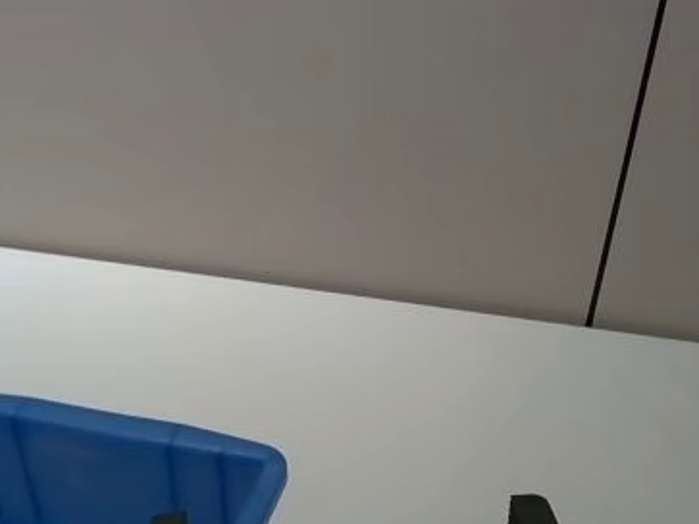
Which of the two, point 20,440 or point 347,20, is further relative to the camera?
point 347,20

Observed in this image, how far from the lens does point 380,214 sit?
545 millimetres

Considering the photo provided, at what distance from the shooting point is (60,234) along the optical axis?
0.608 m

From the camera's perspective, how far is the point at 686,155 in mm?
482

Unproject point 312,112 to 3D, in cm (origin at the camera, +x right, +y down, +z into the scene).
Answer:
(-2.5, -10.0, 52.2)

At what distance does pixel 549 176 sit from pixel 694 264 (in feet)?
0.374

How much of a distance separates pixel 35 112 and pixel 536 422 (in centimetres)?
41.6

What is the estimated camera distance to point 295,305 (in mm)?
554

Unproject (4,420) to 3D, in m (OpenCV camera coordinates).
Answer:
(-0.153, 0.070, 0.327)

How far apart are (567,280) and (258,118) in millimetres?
242

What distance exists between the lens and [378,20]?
0.488 meters

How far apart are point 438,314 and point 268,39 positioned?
0.220 m

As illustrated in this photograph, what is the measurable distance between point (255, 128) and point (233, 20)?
7.1 centimetres

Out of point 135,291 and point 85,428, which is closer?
point 85,428

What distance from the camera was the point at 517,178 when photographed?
0.512 m

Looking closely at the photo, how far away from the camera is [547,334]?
1.740 ft

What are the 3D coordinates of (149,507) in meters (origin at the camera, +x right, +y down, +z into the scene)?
(-0.090, 0.111, 0.331)

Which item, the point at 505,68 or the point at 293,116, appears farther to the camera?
the point at 293,116

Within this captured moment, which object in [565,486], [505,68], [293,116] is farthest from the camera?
[293,116]

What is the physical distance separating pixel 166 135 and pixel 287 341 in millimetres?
174

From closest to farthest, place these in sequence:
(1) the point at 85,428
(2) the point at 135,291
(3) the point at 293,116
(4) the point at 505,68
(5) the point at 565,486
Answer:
(1) the point at 85,428, (5) the point at 565,486, (4) the point at 505,68, (3) the point at 293,116, (2) the point at 135,291

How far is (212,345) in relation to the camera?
0.507 meters

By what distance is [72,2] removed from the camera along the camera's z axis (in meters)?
0.521
